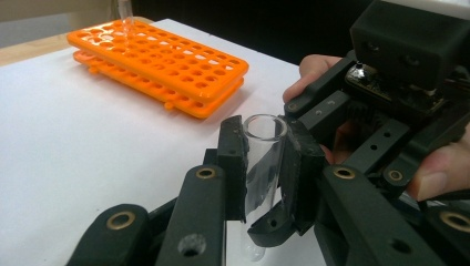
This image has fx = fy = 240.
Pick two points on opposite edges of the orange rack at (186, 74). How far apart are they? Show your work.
True span ~ 24.8 cm
Opposite edges: (69, 33), (231, 94)
Apparent span = sqrt((231 - 69)**2 + (94 - 33)**2) = 173 px
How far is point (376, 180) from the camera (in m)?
0.111
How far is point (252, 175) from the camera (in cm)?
9.3
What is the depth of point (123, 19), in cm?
31.2
